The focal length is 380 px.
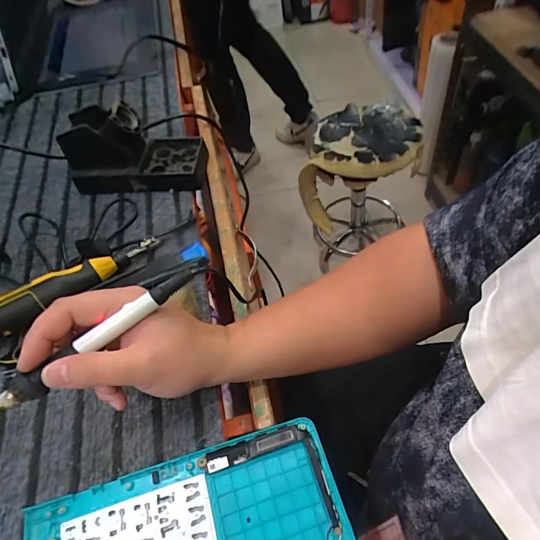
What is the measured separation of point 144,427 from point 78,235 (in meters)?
0.28

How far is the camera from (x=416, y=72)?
2069mm

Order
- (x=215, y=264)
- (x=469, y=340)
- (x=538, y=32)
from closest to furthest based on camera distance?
(x=469, y=340)
(x=215, y=264)
(x=538, y=32)

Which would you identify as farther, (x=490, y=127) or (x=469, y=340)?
(x=490, y=127)

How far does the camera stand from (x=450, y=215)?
1.121 feet

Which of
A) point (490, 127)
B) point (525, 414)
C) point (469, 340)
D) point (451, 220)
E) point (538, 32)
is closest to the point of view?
point (525, 414)

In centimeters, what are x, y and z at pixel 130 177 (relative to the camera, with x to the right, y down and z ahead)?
(-16.9, -10.8, 53.3)

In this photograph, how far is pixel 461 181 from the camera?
4.577ft

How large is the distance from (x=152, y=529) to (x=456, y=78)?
59.60 inches

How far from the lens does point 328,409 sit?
1.560 feet

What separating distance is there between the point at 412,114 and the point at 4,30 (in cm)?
96.5

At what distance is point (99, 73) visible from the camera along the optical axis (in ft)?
2.44

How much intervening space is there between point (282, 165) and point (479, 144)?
795 mm

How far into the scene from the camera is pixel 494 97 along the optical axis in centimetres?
124.0

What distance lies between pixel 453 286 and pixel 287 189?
1.41 m

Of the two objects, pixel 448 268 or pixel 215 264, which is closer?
pixel 448 268

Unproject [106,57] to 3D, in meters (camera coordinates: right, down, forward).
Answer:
(-0.372, -0.479, 1.060)

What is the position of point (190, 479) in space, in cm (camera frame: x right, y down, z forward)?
(-6.3, 17.1, 29.4)

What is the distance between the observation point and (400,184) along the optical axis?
1529 mm

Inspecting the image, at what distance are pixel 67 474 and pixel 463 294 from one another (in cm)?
37.3

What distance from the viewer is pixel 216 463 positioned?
0.976 ft

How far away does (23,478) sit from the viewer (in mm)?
325

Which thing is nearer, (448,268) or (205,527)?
(205,527)
